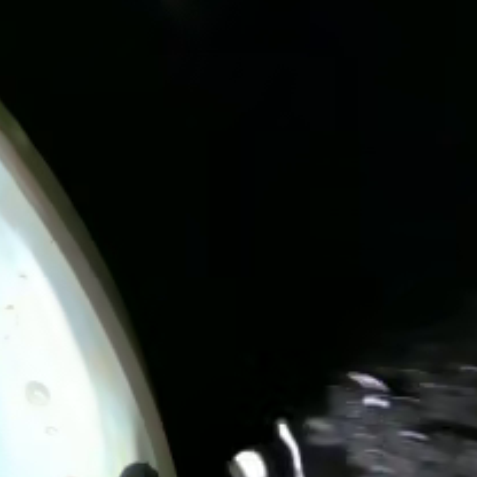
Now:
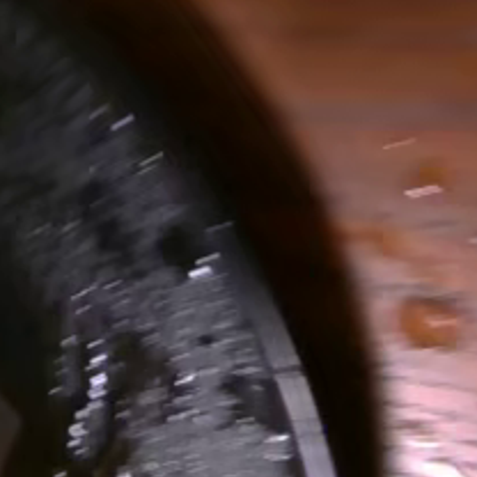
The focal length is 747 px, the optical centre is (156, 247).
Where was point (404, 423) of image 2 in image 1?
out of view
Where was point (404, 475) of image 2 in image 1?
out of view
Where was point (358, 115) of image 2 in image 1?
out of view
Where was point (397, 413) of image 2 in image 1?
out of view
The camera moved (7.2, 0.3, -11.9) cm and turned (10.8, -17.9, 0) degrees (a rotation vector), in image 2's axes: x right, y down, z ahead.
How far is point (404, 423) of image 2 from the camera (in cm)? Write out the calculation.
Same point in image 1: out of view, so can't triangulate
Depth ~ 16.2 cm
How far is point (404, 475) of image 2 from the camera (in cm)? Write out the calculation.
Same point in image 1: out of view, so can't triangulate
Depth ~ 16.5 cm
